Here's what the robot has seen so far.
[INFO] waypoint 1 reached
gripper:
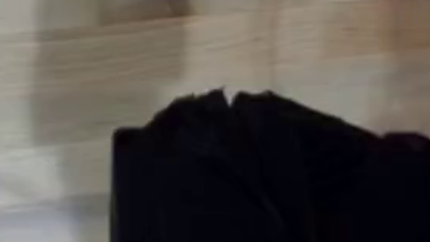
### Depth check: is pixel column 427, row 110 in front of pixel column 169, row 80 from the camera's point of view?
no

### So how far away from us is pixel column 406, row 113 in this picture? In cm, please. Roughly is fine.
53

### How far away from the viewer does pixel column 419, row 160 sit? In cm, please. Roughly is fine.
17

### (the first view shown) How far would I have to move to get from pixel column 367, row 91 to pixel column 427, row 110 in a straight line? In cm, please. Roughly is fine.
6

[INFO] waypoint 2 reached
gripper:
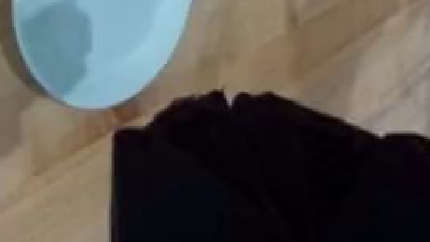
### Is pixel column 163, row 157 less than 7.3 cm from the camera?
no

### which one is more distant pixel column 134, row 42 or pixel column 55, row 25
pixel column 134, row 42

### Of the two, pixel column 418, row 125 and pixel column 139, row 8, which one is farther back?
pixel column 418, row 125

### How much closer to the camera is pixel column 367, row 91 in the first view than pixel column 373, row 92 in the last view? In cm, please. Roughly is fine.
8

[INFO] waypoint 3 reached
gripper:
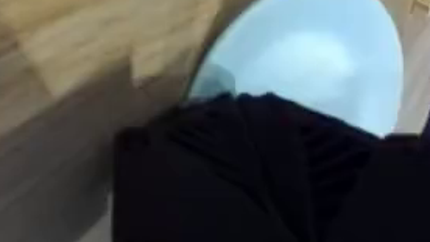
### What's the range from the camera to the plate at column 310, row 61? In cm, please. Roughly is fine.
22

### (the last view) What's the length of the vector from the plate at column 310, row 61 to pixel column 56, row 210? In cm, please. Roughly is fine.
12

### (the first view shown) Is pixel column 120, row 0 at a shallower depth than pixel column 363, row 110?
yes

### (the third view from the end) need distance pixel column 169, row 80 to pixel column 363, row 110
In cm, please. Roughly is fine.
17

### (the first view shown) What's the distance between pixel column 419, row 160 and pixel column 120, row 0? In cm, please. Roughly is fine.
30

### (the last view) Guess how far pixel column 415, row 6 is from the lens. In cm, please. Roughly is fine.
59

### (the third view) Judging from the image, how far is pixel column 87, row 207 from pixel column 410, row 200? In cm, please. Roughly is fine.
9

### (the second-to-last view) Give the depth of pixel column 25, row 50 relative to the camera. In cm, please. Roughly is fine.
23

